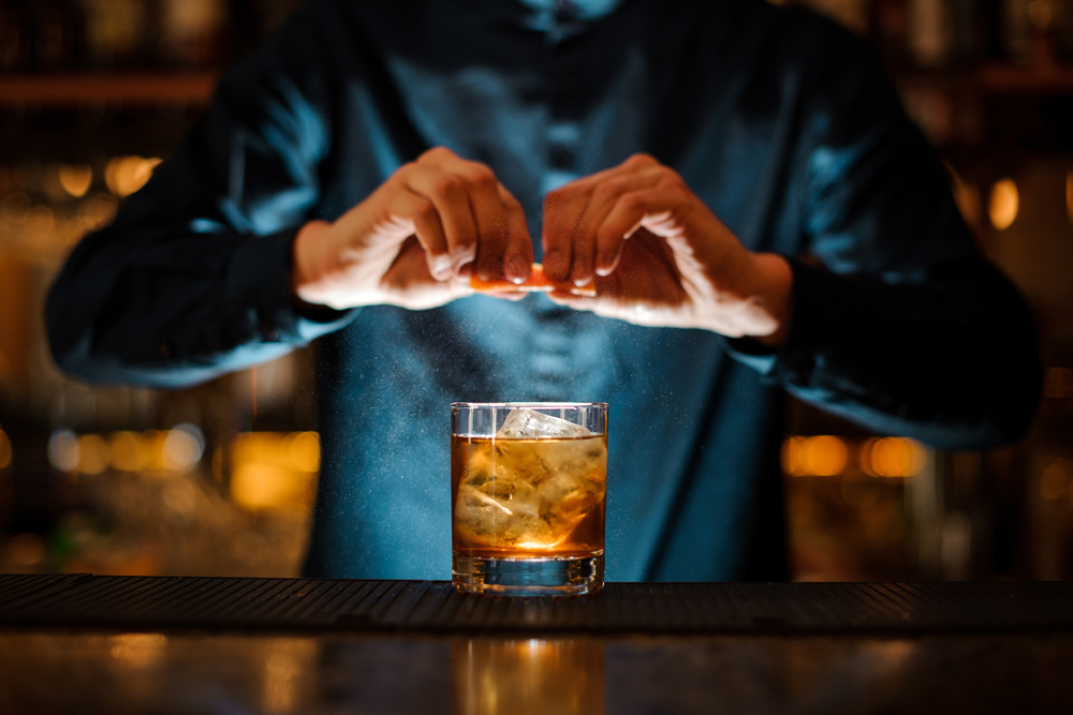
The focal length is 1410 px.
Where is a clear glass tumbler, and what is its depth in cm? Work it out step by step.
Position in the image: (528, 496)
Endpoints: (528, 404), (528, 595)
Size in pixels = 595 − 404 = 191 px
True size ≈ 9.7 cm
Depth = focal length × true size ÷ size in pixels = 1410 × 9.7 ÷ 191 = 71.6 cm
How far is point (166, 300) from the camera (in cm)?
100.3
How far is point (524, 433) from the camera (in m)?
0.712
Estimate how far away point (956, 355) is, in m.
0.991
